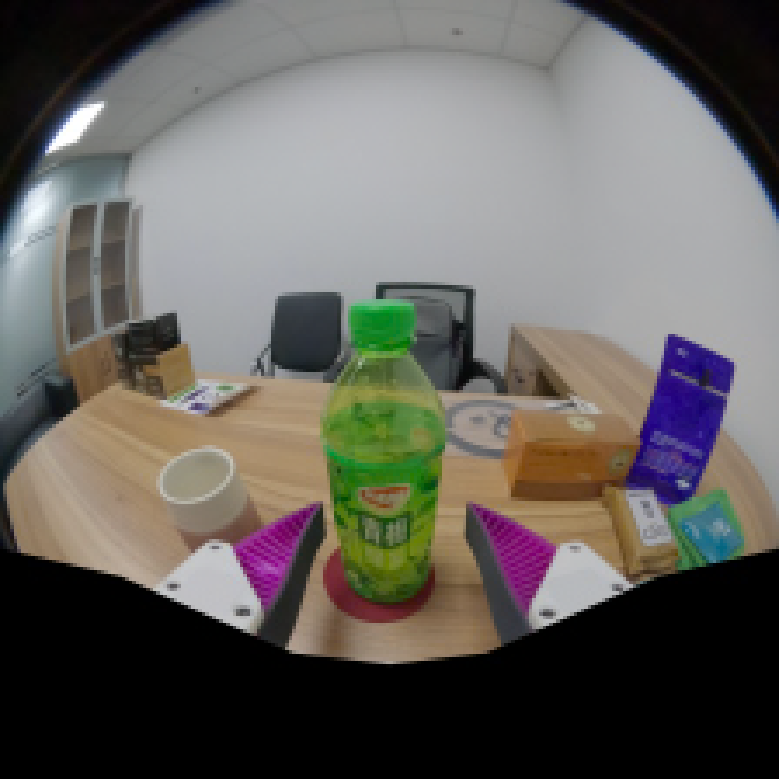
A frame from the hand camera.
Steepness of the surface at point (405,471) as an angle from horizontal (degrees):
86
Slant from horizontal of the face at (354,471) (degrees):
87
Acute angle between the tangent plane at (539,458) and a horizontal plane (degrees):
89
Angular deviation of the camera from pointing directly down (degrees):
67
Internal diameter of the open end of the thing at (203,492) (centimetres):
7
